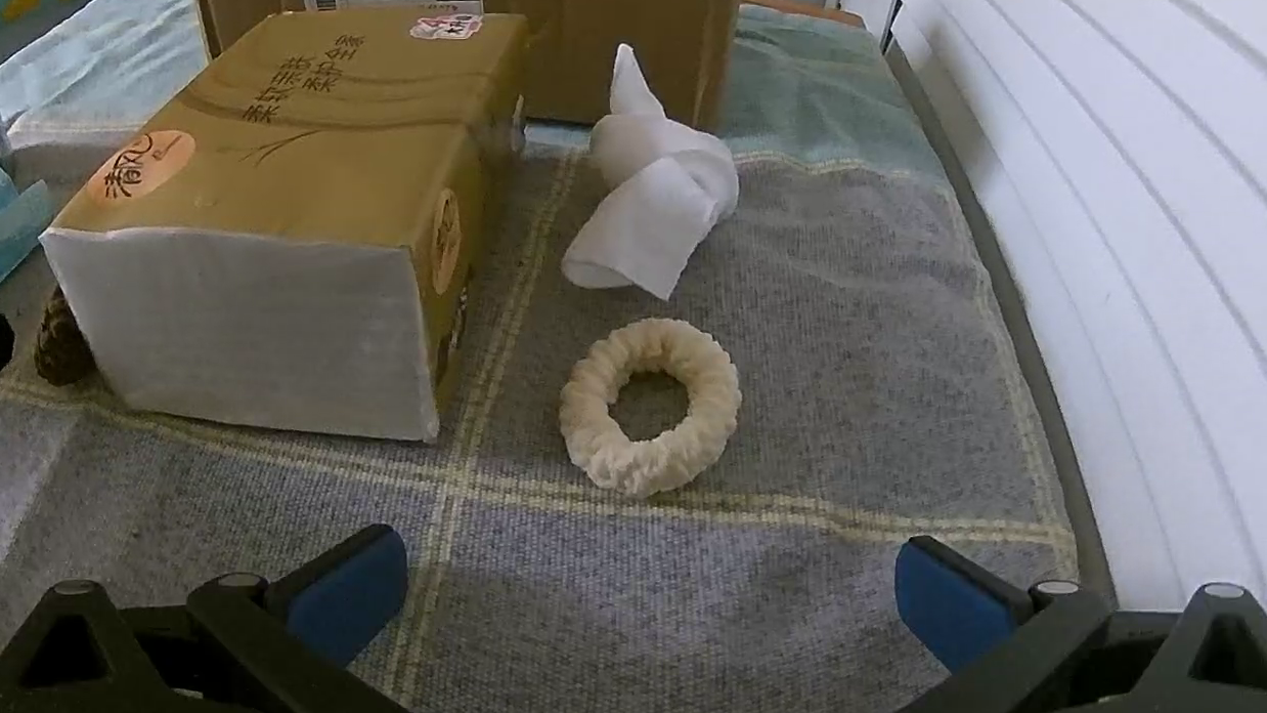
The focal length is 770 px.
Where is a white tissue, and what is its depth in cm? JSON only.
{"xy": [670, 178], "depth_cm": 19.3}
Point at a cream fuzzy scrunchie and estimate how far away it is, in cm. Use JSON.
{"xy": [625, 465], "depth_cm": 16.3}
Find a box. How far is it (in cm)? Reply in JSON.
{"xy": [267, 262], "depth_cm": 13.7}
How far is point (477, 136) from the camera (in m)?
0.180
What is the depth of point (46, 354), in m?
0.153
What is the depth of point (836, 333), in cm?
20.9
